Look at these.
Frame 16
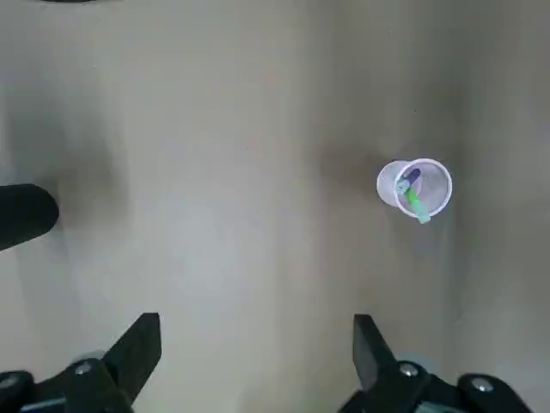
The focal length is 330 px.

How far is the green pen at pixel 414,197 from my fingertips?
About 445 mm.

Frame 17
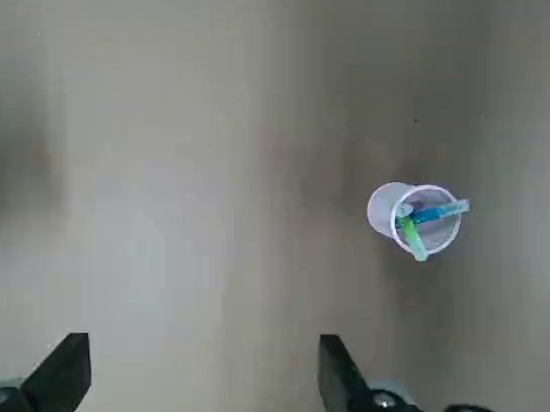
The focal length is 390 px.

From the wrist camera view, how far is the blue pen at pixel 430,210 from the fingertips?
About 445 mm.

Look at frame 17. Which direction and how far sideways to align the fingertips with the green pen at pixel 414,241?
244 mm right.

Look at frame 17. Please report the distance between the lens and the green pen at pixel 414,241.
About 505 mm.

